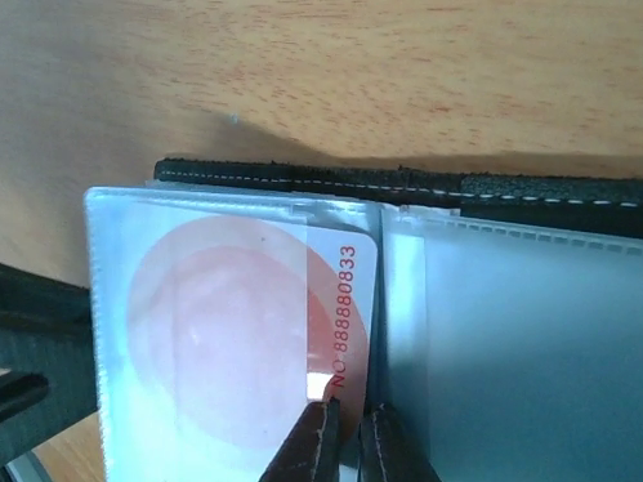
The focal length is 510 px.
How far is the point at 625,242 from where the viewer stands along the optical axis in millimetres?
61

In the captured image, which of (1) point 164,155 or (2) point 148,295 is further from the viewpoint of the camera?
(1) point 164,155

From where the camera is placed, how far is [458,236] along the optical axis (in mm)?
76

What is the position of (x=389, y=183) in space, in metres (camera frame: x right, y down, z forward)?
(0.012, -0.010, 0.089)

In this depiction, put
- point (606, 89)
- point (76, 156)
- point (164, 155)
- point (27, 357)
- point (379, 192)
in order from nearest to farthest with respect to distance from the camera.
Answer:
point (606, 89)
point (379, 192)
point (27, 357)
point (164, 155)
point (76, 156)

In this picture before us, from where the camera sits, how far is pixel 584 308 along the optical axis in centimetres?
6.5

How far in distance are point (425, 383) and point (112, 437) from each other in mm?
84

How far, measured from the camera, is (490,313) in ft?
0.24

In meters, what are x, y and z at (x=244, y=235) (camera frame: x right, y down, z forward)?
(-0.015, -0.001, 0.100)

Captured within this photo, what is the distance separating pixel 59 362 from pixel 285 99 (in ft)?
0.25

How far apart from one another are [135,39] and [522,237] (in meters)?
0.13

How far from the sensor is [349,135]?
9.6 cm

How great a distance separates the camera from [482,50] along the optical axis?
0.07 metres

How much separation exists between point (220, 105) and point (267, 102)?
1.8cm

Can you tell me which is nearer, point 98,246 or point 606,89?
point 606,89

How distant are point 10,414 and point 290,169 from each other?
0.08m

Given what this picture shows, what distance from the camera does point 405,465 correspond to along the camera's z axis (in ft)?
0.22

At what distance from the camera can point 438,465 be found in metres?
0.08

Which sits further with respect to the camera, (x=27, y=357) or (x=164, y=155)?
(x=164, y=155)

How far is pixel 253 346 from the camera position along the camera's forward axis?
0.10m

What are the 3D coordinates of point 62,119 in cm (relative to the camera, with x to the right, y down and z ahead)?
(-9.9, -4.7, 19.9)

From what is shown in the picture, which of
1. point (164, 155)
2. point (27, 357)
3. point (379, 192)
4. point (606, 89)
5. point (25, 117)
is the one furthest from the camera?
point (25, 117)

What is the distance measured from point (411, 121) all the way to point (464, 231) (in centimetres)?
2.2
